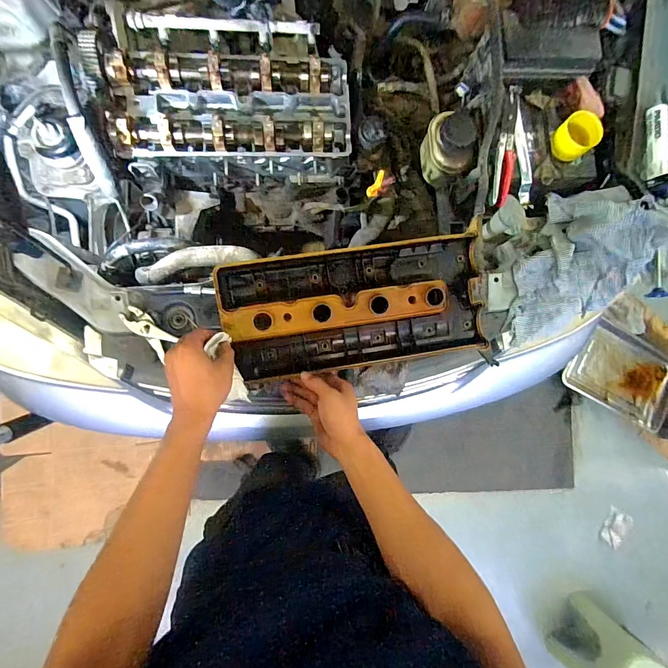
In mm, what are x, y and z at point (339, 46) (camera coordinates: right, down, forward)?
(11, -621, 797)

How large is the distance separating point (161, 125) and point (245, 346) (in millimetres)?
424

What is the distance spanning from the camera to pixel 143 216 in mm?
853

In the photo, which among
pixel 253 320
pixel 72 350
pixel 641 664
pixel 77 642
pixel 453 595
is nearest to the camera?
pixel 77 642

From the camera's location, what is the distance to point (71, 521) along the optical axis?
134.0cm

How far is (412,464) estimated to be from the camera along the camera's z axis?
1484mm

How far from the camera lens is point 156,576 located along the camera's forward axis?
376 millimetres

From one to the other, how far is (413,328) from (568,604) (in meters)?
1.504

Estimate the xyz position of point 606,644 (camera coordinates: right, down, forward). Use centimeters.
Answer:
(98.8, 112.4, 133.9)

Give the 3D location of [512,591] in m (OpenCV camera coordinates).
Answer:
(0.719, 1.036, 1.487)

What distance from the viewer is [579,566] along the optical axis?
144.8cm

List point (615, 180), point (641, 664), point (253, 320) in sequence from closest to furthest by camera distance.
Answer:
1. point (253, 320)
2. point (615, 180)
3. point (641, 664)

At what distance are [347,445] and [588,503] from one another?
158.9 cm

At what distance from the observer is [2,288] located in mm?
602

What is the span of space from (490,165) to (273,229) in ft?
2.079

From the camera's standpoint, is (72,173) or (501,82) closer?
(501,82)

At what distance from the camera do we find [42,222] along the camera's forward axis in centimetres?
78.9

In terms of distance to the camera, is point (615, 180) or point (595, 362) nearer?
point (615, 180)

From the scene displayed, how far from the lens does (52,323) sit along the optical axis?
0.616 metres

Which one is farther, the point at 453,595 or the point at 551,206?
the point at 551,206

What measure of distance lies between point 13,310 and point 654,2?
4.214 feet

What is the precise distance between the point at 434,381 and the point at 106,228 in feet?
2.651

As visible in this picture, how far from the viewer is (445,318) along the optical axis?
2.135 feet
